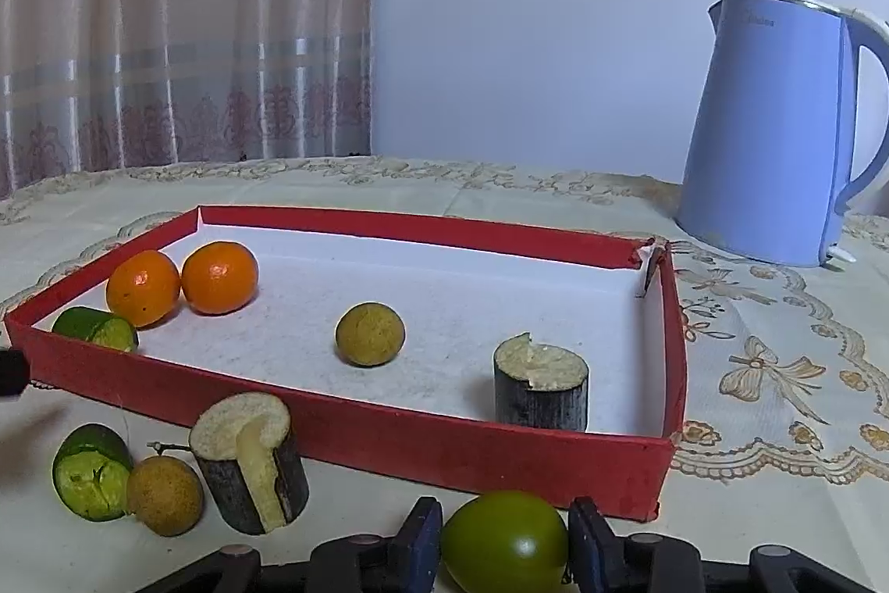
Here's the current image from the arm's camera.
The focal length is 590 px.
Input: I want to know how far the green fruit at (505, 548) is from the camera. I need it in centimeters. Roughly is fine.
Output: 13 centimeters
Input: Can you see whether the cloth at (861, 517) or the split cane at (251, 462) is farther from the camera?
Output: the cloth
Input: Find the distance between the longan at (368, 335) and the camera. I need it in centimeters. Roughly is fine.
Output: 25 centimeters
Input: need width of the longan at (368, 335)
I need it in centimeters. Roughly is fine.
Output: 3 centimeters
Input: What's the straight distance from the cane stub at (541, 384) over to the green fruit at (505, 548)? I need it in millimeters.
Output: 82 millimeters
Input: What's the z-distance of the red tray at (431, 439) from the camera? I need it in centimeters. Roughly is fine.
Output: 18 centimeters
